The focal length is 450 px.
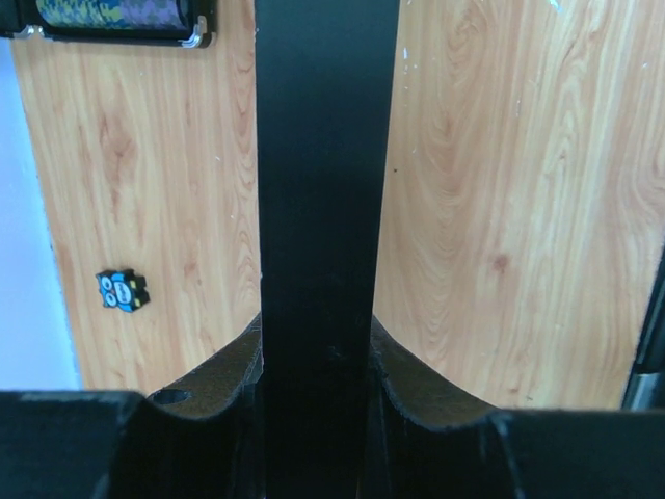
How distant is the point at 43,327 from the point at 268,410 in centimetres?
69.3

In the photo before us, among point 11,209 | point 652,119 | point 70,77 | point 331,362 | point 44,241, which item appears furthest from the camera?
point 44,241

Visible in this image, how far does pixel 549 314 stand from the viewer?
400 millimetres

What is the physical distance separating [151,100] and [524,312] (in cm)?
43.9

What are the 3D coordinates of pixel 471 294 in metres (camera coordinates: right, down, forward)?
(0.129, 0.042, 0.421)

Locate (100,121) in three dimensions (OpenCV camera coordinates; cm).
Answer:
(-27.4, -15.1, 52.1)

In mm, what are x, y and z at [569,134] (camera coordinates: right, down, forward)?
(184, -89, 352)

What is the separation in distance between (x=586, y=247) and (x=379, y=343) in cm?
33.6

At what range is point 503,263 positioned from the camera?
401 millimetres

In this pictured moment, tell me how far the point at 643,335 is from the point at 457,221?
0.586 ft

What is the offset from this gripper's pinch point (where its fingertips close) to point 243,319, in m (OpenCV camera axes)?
(-0.101, 0.065, 0.383)

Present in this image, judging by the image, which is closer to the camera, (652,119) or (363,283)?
(363,283)

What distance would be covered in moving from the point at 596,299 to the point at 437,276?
0.133 metres

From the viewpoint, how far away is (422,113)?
1.274 ft

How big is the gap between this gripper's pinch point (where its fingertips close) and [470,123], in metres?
0.285

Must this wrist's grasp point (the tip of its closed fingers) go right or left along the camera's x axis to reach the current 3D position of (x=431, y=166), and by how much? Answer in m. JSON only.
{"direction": "right", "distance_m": 0.092}

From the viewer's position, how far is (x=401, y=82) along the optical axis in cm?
38.6

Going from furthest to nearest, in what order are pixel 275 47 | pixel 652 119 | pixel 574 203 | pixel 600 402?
pixel 600 402 → pixel 574 203 → pixel 652 119 → pixel 275 47

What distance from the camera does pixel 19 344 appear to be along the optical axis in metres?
0.613

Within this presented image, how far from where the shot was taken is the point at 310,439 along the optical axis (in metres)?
0.092

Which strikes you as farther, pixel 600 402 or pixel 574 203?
pixel 600 402

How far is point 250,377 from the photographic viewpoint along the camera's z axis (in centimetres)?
8.3

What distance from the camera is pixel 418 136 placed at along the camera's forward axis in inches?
15.55

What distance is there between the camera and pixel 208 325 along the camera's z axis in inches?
21.93

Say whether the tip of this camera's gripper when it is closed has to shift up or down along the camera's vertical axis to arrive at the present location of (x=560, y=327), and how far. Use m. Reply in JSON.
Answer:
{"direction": "down", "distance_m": 0.051}

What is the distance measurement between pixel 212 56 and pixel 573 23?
0.317 m

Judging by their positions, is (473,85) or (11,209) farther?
(11,209)
